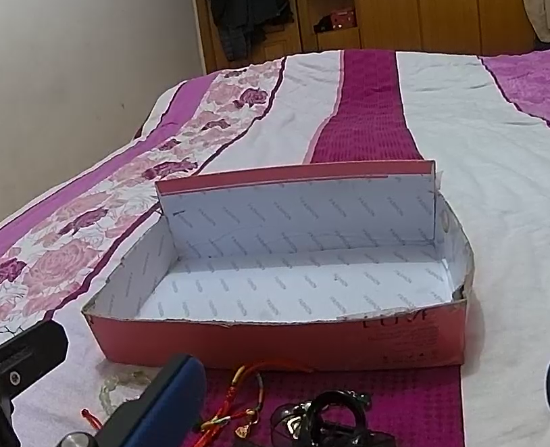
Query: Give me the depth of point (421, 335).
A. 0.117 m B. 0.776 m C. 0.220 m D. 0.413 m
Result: C
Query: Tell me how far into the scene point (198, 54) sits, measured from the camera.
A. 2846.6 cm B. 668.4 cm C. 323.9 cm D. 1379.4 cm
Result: C
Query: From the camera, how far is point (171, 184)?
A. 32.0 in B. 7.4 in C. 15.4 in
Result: C
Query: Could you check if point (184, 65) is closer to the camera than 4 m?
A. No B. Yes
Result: B
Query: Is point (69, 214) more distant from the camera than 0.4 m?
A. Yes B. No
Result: A
